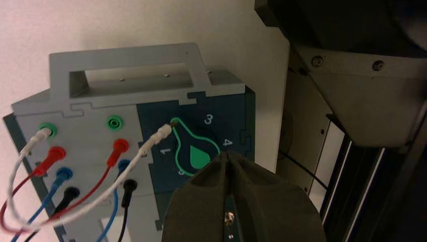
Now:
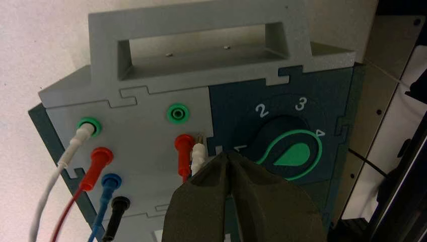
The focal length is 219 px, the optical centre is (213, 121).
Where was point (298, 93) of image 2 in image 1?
[205, 111]
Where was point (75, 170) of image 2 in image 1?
[36, 163]
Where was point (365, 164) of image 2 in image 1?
[314, 179]
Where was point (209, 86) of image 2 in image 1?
[137, 104]
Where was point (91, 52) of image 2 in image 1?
[51, 78]
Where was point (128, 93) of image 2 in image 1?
[76, 107]
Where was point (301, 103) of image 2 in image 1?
[209, 118]
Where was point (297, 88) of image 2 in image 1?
[204, 107]
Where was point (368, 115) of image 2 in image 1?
[314, 134]
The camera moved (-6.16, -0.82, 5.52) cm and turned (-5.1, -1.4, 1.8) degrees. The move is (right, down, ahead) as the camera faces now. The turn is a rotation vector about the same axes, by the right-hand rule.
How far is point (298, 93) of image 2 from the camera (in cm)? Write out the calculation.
In image 1: (205, 111)
Lens distortion: small
Without the rotation = (205, 111) rotated by (5.1, 1.4, -1.8) degrees = (210, 92)
Parallax in x = 210 − 298 = -88 px
Pixels from centre = 210 − 213 = -3 px
Depth = (focal length × move right − pixels from centre × move ahead) ÷ parallax = (219 × (-6.16) − (-3) × 5.52) ÷ (-88) = (-1349.04 − (-16.56)) ÷ (-88) = -1332.48 ÷ (-88) = 15.1 cm
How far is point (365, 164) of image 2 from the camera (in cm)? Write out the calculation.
In image 1: (314, 179)
Lens distortion: small
Without the rotation = (314, 179) rotated by (5.1, 1.4, -1.8) degrees = (320, 156)
Parallax in x = 320 − 365 = -45 px
Pixels from centre = 320 − 213 = 107 px
Depth = (focal length × move right − pixels from centre × move ahead) ÷ parallax = (219 × (-6.16) − 107 × 5.52) ÷ (-45) = (-1349.04 − 590.64) ÷ (-45) = -1939.68 ÷ (-45) = 43.1 cm
